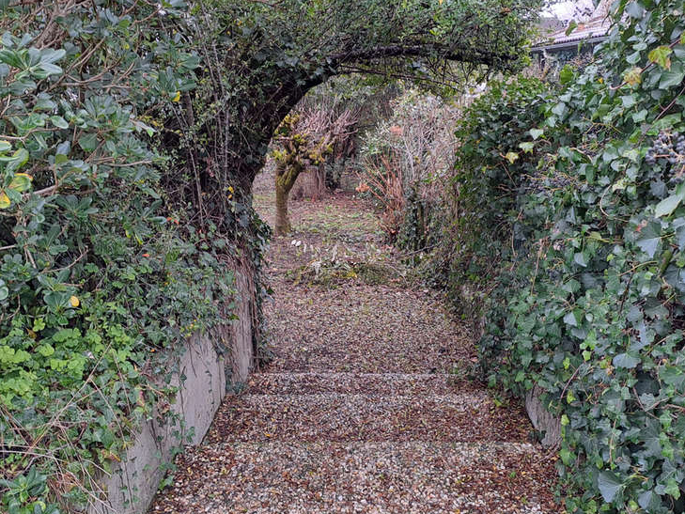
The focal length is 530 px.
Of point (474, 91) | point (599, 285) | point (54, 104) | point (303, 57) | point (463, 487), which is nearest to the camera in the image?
point (54, 104)

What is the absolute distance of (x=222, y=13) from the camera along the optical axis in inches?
131

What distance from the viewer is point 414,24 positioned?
3.84 metres

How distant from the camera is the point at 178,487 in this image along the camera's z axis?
2.74 m

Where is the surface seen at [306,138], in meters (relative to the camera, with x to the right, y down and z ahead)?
(-0.67, -2.28, 10.14)

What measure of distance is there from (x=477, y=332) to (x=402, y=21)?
2.99 metres

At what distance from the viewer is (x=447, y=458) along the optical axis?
9.38 ft

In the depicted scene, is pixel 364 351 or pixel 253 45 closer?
pixel 253 45

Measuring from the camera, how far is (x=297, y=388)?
434 cm

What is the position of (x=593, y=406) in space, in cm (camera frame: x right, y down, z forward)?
(99, 59, 211)

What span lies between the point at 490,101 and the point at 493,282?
4.43ft

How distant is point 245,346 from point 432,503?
235cm

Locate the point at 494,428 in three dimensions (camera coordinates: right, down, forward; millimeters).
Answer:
(981, 1093, 3448)

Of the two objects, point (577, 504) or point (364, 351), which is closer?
point (577, 504)

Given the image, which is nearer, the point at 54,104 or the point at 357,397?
the point at 54,104

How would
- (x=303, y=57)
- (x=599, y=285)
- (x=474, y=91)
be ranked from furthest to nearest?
1. (x=474, y=91)
2. (x=303, y=57)
3. (x=599, y=285)

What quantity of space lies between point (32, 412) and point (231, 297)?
200 cm

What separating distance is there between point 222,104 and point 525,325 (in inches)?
88.7

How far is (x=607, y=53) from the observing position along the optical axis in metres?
2.15

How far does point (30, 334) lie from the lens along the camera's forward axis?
2.07 metres

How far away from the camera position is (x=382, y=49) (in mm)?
4131

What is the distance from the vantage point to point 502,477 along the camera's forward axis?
8.91ft

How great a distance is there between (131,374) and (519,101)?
2828 mm
